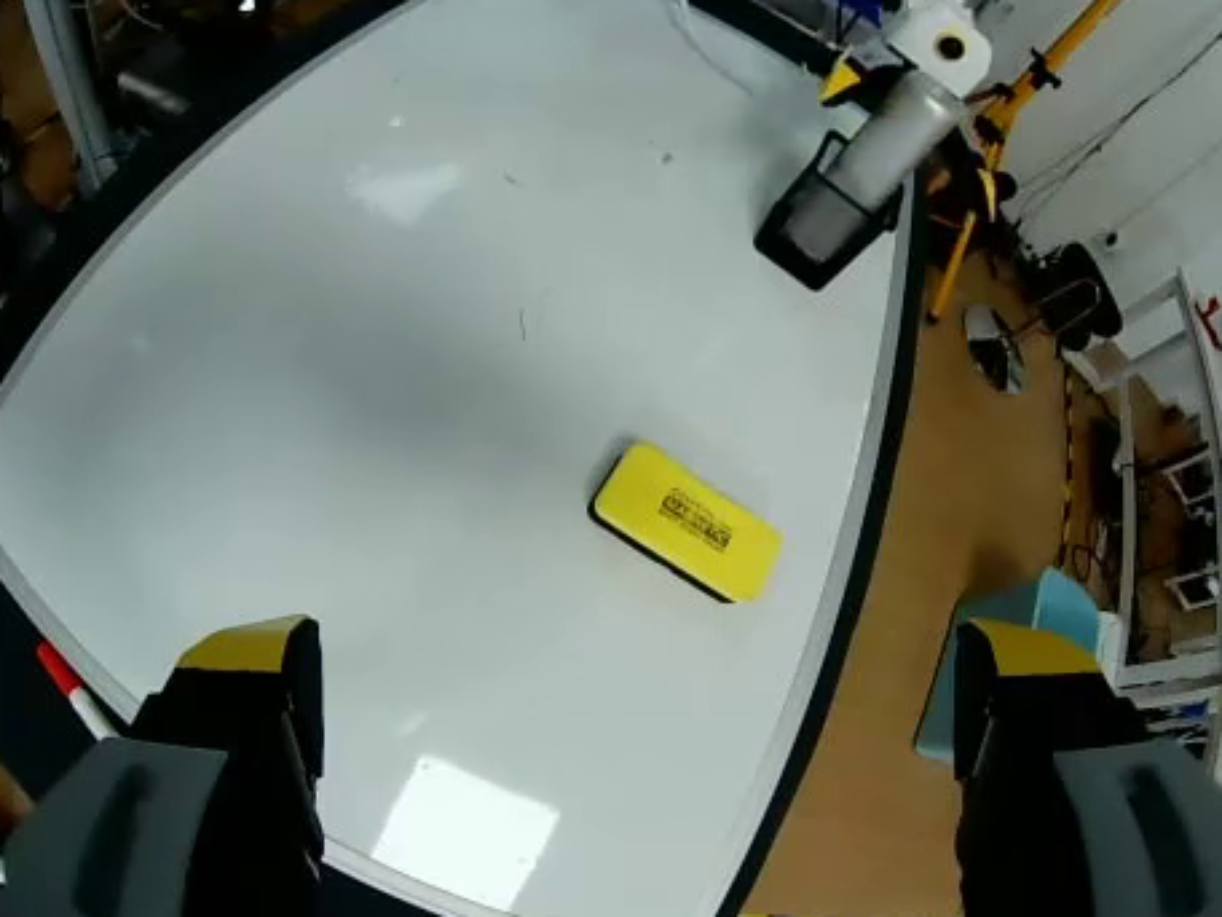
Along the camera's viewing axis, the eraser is thirty-one centimetres out.
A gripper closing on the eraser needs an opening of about five centimetres.
